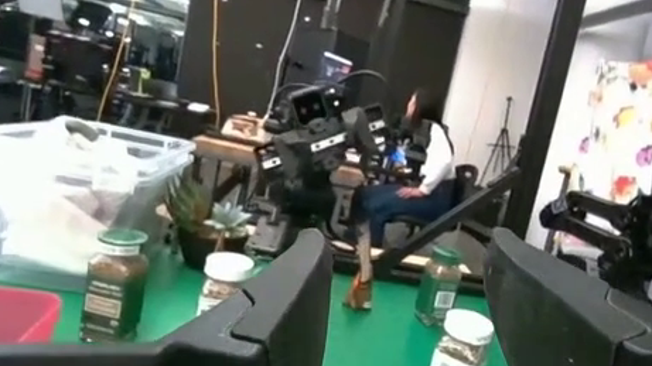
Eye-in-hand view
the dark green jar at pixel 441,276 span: 12cm
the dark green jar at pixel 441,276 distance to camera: 66cm
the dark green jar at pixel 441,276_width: 5cm
